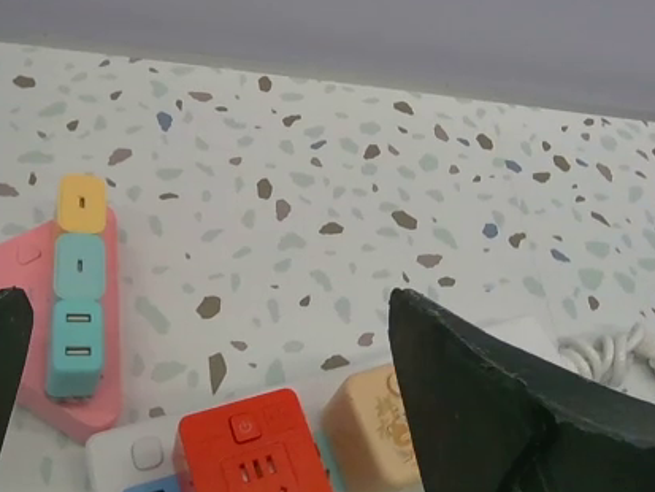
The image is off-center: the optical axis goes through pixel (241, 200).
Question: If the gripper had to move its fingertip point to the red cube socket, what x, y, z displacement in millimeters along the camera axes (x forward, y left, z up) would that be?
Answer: (121, -14, -100)

